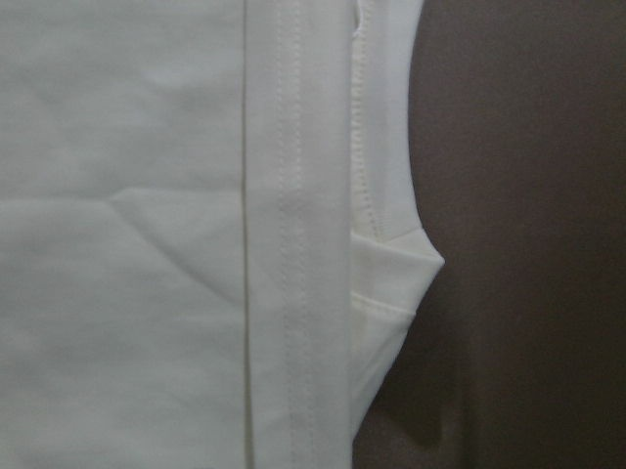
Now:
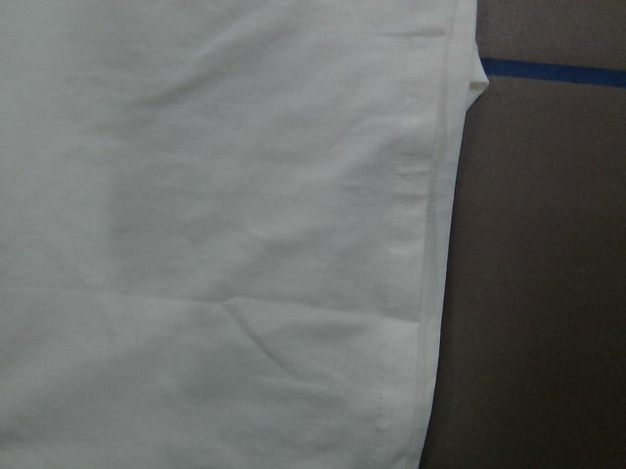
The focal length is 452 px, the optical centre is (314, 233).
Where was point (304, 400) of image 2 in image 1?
[260, 343]
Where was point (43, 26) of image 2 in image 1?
out of view
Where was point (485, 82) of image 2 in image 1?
out of view
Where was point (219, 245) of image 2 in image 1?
[94, 102]
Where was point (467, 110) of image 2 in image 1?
out of view
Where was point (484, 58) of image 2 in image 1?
out of view
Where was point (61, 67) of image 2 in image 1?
out of view
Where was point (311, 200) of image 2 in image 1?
[246, 23]
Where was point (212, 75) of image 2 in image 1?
out of view
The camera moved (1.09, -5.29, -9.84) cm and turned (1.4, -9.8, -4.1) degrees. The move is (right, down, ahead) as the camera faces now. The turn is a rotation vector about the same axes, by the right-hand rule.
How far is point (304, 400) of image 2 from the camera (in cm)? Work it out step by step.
Match in image 1: (260, 343)
Lens distortion: small
Without the rotation = (260, 343) rotated by (-1.4, 9.8, 4.1) degrees = (329, 353)
Shift in y = 353 - 400 = -47 px
Pixels from centre = 353 - 233 = 120 px
Depth = (focal length * move down - pixels from centre * move ahead) / shift = (452 * (-5.29) - 120 * (-9.84)) / (-47) = (-2391.08 - (-1180.8)) / (-47) = -1210.28 / (-47) = 25.8 cm
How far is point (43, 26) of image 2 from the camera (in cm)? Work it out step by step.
Match in image 1: out of view, so can't triangulate
Estimated depth: about 28.0 cm
